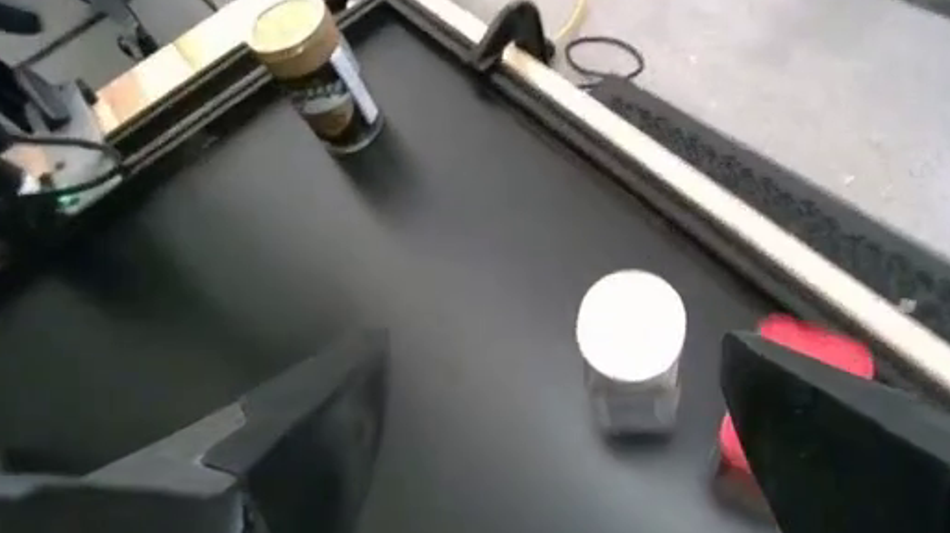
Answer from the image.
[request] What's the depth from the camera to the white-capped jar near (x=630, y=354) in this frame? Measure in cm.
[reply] 24.6 cm
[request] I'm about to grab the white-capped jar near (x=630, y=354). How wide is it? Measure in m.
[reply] 0.041 m
